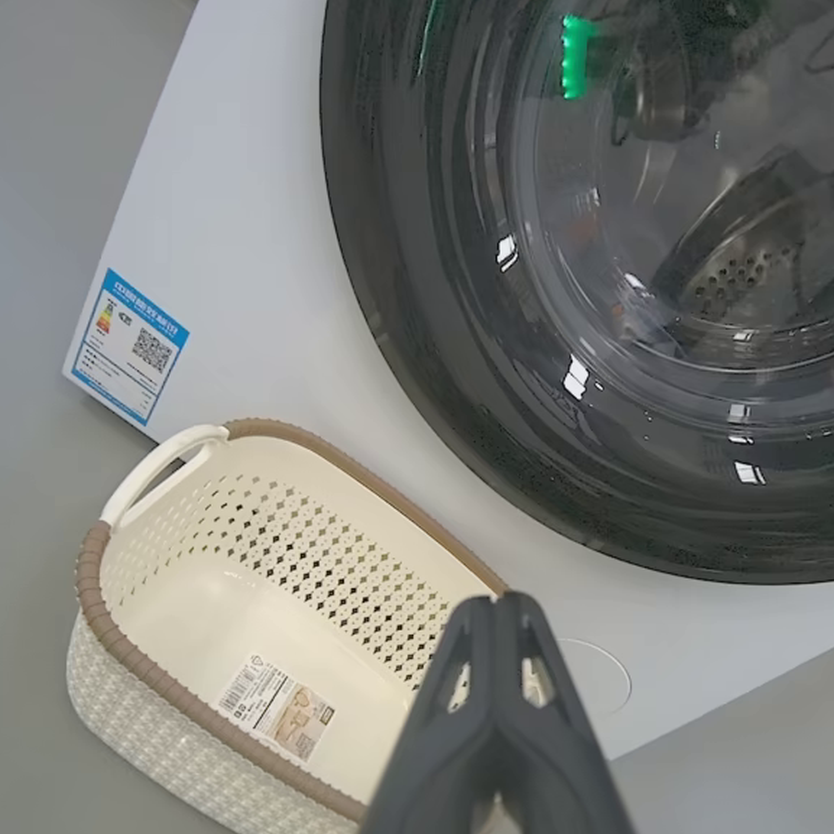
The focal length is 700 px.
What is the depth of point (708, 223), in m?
0.389
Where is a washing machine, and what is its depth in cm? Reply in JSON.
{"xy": [784, 288], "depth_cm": 39.8}
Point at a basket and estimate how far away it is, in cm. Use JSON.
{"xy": [269, 577], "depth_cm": 55.7}
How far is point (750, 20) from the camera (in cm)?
33.2
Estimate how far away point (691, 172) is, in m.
0.377
